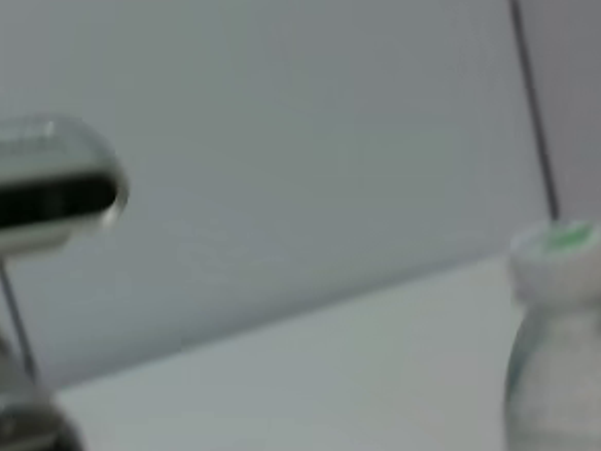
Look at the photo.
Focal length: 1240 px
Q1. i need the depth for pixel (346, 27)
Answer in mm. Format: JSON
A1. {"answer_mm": 877}

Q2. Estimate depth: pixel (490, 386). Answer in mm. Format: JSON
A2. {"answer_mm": 713}

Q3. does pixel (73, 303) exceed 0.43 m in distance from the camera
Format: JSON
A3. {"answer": true}

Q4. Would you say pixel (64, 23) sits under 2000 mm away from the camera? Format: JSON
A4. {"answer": true}

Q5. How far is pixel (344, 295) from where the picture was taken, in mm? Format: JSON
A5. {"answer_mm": 926}

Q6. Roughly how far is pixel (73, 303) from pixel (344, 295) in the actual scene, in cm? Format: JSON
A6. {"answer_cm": 20.0}

